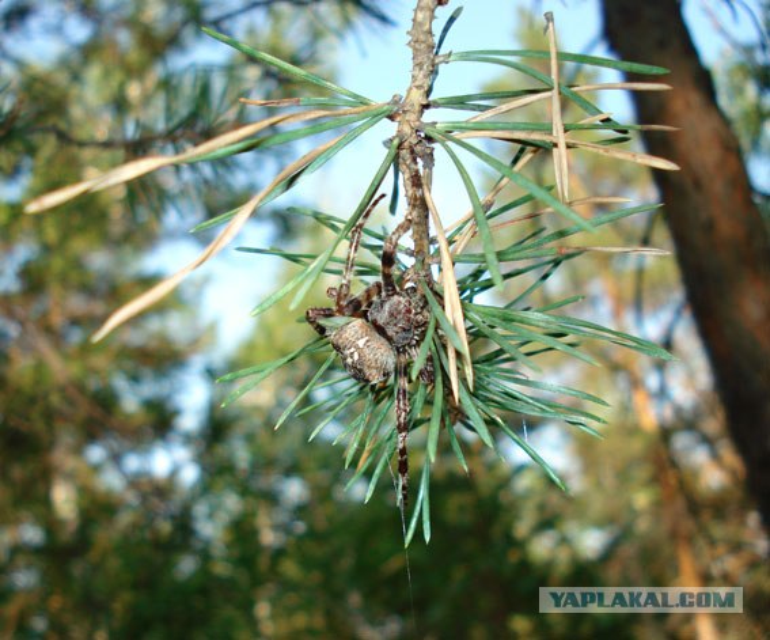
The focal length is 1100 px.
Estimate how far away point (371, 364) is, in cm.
22.3
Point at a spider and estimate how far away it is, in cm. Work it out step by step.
Location: (379, 329)
Opposite edges: (368, 207), (406, 506)
Span in the image = √((406 − 368)² + (506 − 207)²) = 301 px
Real span ≈ 6.2 cm
Distance = focal length × real span ÷ span in the image = 1100 × 6.2 ÷ 301 = 22.7 cm
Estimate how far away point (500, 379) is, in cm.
25.2
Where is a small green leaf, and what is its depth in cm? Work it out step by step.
Location: (566, 60)
Opposite edges: (455, 52), (667, 71)
Span in the image = √((667 − 455)² + (71 − 52)²) = 213 px
Real span ≈ 4.1 cm
Distance = focal length × real span ÷ span in the image = 1100 × 4.1 ÷ 213 = 21.2 cm
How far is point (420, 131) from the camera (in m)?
0.22
